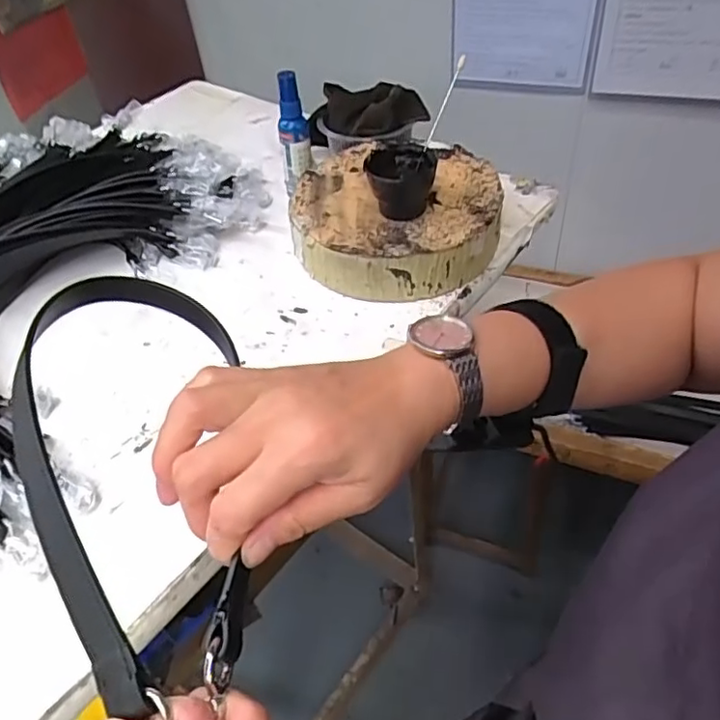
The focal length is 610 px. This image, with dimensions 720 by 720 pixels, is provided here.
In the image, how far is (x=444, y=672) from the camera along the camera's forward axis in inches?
46.19

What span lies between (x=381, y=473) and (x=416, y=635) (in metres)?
1.08

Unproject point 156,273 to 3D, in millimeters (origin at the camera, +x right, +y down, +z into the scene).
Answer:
(-195, -83, 585)

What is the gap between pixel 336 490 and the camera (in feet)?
0.85

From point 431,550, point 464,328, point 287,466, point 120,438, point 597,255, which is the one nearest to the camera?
point 287,466

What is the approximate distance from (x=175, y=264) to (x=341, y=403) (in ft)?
1.31

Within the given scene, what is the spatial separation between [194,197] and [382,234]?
0.716 feet

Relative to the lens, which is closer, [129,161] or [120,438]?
[120,438]

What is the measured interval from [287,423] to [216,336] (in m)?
0.09

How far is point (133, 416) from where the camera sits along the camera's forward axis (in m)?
0.49

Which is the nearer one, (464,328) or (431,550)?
(464,328)

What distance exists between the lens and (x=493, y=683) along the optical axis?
116.6 cm

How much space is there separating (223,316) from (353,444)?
1.103 ft

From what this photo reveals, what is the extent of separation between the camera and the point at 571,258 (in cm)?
109.8

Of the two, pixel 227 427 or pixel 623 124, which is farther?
pixel 623 124

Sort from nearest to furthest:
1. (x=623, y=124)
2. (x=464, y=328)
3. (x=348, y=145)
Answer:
(x=464, y=328)
(x=348, y=145)
(x=623, y=124)

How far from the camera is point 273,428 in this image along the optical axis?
0.25 metres

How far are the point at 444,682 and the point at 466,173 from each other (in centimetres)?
98.8

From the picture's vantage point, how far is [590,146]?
3.165ft

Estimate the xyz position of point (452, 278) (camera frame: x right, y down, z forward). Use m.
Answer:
(0.081, -0.072, 0.536)

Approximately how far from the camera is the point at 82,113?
1.11 m

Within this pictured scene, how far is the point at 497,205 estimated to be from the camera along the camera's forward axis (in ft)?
1.79

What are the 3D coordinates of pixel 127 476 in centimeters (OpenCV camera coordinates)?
(-17.2, 8.6, 45.0)
